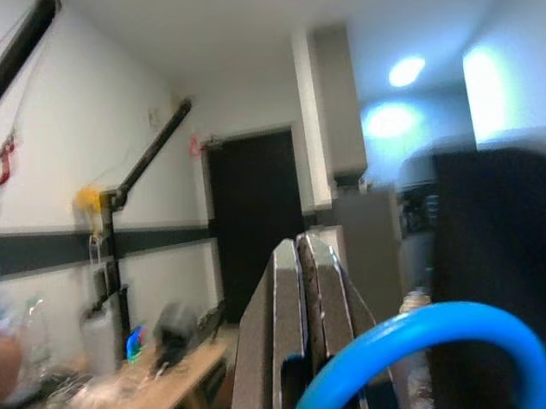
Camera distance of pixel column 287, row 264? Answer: Around 8.6cm.
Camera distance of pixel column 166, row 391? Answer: Around 96.3cm.
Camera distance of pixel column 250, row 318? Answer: Around 8.0cm.
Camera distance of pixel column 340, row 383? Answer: Around 6.2cm.
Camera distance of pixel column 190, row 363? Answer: Around 113.0cm.
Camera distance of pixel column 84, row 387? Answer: Around 99.1cm.
